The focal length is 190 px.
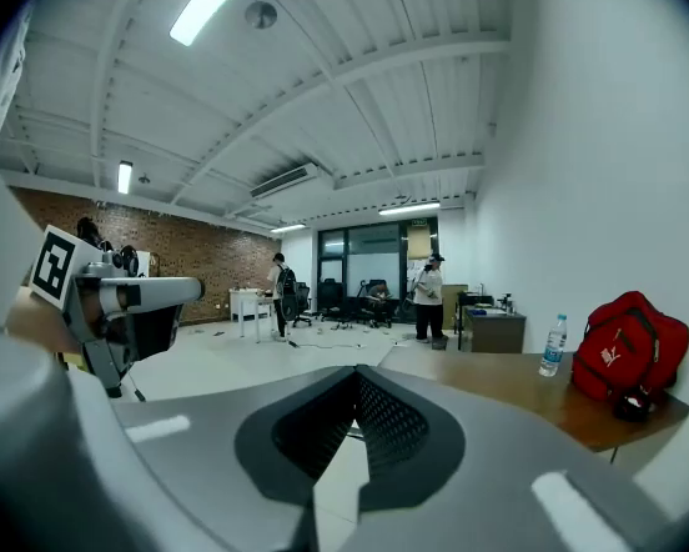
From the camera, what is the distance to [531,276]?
1.112 meters

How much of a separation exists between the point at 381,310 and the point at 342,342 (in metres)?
1.296

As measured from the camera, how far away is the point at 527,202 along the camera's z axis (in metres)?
1.071

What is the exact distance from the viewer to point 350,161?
8.843ft

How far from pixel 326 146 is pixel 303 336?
10.375 feet

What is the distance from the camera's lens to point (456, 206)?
3.556 meters

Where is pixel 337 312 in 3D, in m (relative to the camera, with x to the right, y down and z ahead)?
(-0.183, 0.954, 4.832)

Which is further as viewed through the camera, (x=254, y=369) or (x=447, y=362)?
(x=254, y=369)

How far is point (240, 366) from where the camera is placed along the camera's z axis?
212.7cm

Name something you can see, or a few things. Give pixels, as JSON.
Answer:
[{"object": "table", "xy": [526, 394]}]

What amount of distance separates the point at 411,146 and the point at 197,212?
4854mm

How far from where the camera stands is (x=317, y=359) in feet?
7.982

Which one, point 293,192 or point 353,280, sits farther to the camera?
point 353,280

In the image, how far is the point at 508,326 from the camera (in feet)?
4.157

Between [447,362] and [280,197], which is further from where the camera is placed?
[280,197]

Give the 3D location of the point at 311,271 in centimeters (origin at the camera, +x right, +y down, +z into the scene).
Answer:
(-92.5, -12.3, 523.6)

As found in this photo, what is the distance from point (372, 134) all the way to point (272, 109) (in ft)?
3.874

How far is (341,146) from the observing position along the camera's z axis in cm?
234.9
